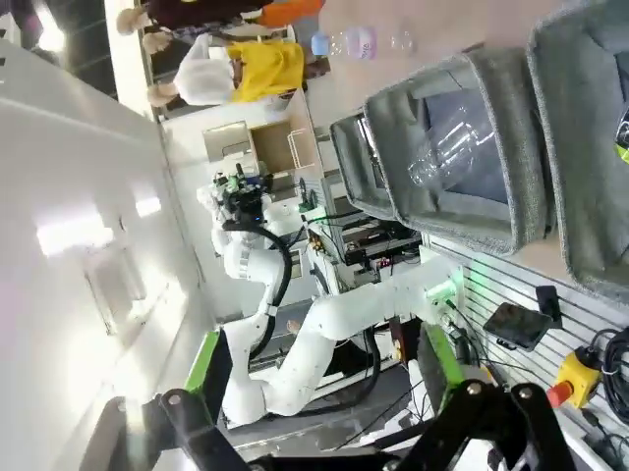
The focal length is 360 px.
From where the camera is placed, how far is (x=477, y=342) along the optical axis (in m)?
0.833

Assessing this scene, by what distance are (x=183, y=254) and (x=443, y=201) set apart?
4.615m

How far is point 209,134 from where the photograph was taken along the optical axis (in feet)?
16.062

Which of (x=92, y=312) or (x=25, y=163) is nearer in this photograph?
(x=25, y=163)

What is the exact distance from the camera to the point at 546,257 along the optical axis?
14.58 inches

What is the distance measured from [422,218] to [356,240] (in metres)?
1.928

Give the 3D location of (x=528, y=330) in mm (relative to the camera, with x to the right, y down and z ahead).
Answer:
(357, 146, 511)

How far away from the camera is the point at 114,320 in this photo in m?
2.447

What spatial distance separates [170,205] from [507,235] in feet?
16.229

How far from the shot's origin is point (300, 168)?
2.400 m

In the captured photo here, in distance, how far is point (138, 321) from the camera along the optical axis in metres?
2.855

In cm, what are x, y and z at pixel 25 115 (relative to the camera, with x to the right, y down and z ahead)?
(-202.0, -88.9, 176.7)

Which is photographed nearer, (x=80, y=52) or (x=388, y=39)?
(x=388, y=39)

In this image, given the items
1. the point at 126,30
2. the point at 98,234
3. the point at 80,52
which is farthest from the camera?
the point at 80,52

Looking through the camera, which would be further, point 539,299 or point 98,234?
point 98,234

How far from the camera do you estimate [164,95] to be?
203.2cm

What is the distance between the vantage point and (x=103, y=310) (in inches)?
91.84

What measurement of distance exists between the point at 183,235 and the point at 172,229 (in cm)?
40.9

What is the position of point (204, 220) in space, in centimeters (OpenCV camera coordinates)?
(-165.0, -33.8, 514.5)

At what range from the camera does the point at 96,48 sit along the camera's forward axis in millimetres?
4119

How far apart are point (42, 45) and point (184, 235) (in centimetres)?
334.6

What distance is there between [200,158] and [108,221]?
7.887ft

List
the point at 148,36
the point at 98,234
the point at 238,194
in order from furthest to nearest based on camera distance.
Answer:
the point at 98,234
the point at 148,36
the point at 238,194
